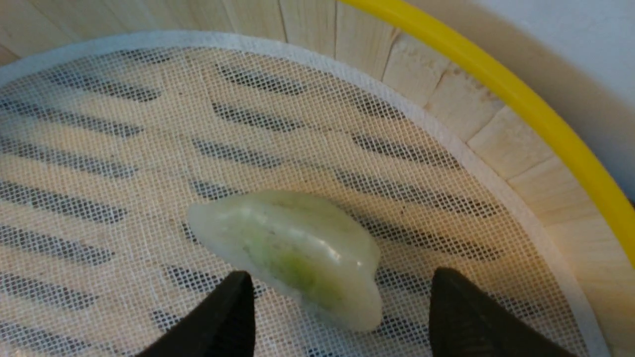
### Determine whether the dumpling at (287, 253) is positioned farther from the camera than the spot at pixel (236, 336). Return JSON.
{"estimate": true}

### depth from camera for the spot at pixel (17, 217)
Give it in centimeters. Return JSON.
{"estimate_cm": 14.3}

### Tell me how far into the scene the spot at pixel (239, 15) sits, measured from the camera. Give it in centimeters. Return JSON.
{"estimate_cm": 14.4}

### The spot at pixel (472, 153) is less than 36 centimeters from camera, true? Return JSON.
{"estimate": true}

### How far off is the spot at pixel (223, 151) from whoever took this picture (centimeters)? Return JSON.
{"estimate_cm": 14.7}

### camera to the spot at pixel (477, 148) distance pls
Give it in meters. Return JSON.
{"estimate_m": 0.141}

